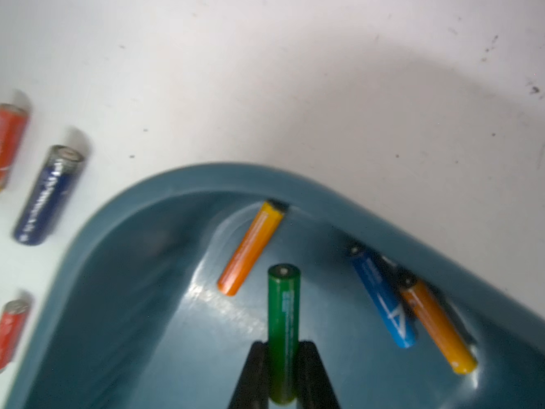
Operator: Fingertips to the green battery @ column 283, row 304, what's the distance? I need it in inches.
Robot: My estimate: 1.0 in.
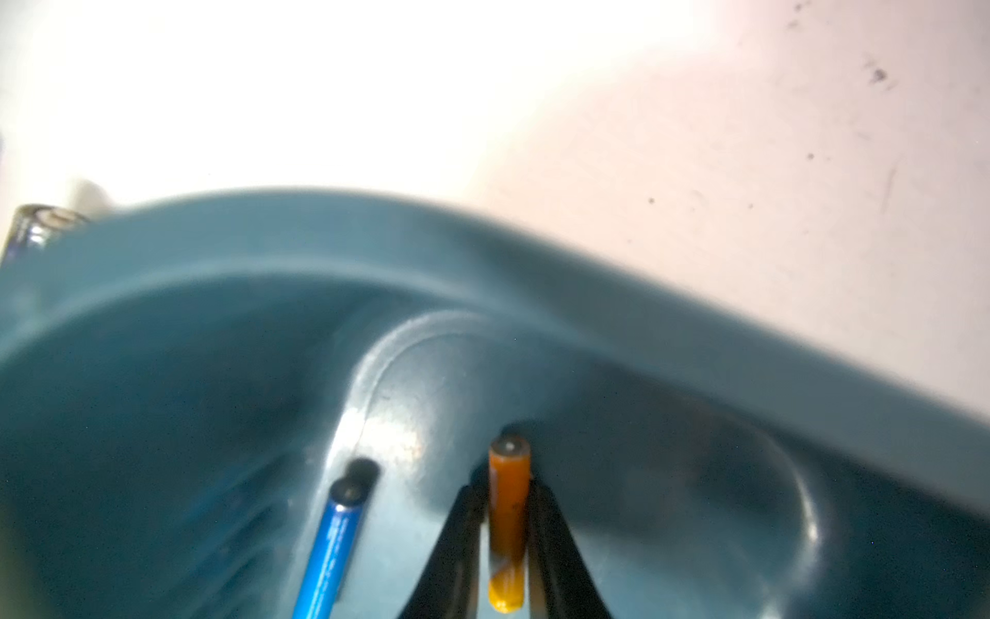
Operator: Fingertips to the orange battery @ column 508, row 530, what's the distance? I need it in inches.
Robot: My estimate: 0.3 in.
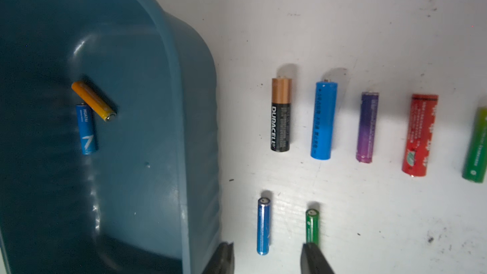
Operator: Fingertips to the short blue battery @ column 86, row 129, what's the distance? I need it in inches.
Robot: My estimate: 7.7 in.
